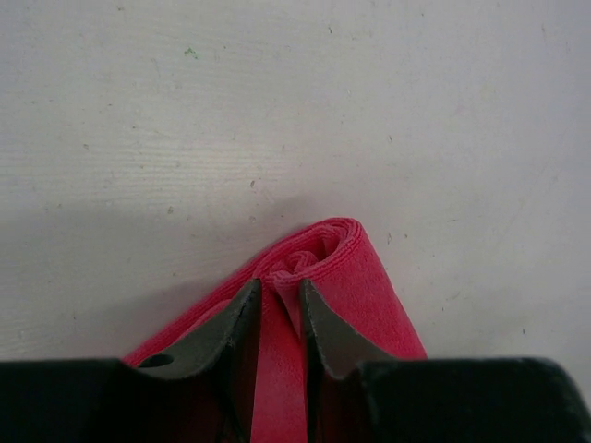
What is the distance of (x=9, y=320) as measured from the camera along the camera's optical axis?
14.2 cm

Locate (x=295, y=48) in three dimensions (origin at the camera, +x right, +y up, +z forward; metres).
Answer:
(-0.003, 0.099, 0.200)

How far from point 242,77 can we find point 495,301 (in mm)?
264

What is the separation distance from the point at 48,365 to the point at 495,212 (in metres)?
0.32

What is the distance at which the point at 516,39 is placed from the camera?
301mm

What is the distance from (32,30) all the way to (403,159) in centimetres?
20.5

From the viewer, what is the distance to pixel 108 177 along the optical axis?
0.16m

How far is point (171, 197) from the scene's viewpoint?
17.1cm

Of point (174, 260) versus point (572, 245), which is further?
point (572, 245)

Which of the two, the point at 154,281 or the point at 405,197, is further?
the point at 405,197

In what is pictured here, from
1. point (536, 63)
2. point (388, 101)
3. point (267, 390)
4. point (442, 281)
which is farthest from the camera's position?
point (536, 63)

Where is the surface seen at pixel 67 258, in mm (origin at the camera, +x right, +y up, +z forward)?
(-99, -15, 151)

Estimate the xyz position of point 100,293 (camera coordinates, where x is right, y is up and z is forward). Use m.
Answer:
(-0.089, -0.031, 0.158)

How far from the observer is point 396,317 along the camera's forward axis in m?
0.19

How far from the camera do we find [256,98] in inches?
7.48

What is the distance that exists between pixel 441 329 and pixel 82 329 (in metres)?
0.23

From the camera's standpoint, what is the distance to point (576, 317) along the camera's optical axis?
36.8 centimetres

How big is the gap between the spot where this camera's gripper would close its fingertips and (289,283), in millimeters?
14

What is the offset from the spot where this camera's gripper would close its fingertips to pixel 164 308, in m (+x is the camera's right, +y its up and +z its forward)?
(-0.057, -0.016, 0.023)

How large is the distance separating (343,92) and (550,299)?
291 mm

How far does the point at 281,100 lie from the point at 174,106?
57 millimetres

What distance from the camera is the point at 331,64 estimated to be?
0.21m

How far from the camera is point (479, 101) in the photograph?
0.918ft

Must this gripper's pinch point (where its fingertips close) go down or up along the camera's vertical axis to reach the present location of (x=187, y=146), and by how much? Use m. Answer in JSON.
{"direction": "up", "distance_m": 0.062}

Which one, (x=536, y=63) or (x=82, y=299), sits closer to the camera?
(x=82, y=299)

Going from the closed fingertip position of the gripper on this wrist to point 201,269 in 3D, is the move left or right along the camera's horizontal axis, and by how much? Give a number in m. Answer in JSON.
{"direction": "left", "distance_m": 0.042}

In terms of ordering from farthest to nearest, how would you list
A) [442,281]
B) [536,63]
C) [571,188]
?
[571,188]
[536,63]
[442,281]
